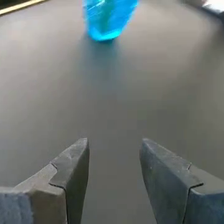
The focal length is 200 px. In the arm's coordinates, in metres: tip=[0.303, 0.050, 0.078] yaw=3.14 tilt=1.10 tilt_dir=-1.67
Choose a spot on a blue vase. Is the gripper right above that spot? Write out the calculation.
Blue vase: at (109, 18)
Where the gripper would land: (91, 204)
Gap right in the image ≈ 0.016 m
Gap up in the image ≈ 0.268 m
Image right, in the arm's axes = (cos(yaw), sin(yaw)) = (cos(3.14), sin(3.14)) = (-1.000, 0.002)
Image up, in the arm's axes = (-sin(yaw), cos(yaw)) = (-0.002, -1.000)
Move = gap right × image right + gap up × image up = 0.016 × (-1.000, 0.002) + 0.268 × (-0.002, -1.000) = (-0.017, -0.268) m
Target = tip + move = (0.303, 0.050) + (-0.017, -0.268) = (0.286, -0.218) m
Distance to move = √((-0.017)² + (-0.268)²) = 0.269 m
Lined up (within 0.02 m)? 0.269 ≥ 0.02, so no
